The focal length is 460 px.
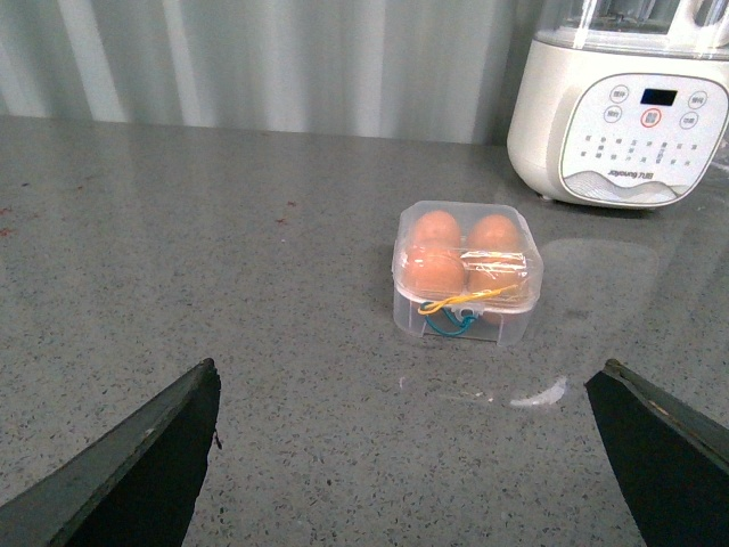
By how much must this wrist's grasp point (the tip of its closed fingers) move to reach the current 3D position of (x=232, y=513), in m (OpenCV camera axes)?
(-0.070, 0.088, 0.109)

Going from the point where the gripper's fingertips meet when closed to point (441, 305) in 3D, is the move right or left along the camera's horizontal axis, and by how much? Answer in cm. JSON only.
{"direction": "right", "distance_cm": 4.2}

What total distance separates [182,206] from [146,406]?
0.452 metres

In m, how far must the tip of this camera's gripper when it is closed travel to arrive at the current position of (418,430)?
0.168

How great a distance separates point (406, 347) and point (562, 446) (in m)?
0.113

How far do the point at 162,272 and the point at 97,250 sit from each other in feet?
0.259

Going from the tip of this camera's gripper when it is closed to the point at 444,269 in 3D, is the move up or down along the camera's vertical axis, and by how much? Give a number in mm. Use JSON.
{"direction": "up", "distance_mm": 29}

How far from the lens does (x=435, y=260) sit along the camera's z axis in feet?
0.995

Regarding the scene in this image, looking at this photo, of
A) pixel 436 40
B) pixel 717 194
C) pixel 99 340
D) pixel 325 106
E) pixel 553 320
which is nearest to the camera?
pixel 99 340

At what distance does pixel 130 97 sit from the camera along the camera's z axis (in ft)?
2.444

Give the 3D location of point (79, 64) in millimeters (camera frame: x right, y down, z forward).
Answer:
(-456, -346, 720)

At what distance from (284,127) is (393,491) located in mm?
667

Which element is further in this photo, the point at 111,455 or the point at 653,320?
the point at 653,320

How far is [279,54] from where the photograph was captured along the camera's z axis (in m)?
0.704

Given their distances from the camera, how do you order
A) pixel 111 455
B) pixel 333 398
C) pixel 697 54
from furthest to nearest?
pixel 697 54 > pixel 333 398 > pixel 111 455

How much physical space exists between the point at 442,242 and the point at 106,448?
0.885 feet

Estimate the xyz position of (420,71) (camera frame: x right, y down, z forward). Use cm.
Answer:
(8.9, -32.8, 70.9)

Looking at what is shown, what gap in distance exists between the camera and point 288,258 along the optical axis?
0.409m

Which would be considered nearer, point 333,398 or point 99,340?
point 333,398

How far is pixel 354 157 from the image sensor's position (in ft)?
2.202

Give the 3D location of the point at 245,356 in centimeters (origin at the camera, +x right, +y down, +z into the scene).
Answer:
(-7.8, 5.0, 30.0)

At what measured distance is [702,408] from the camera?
281 mm

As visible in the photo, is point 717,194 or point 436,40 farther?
point 436,40

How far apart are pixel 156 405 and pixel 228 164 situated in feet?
1.916

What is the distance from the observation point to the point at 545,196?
0.554 m

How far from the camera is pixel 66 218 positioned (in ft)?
1.494

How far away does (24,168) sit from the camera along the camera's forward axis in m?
0.569
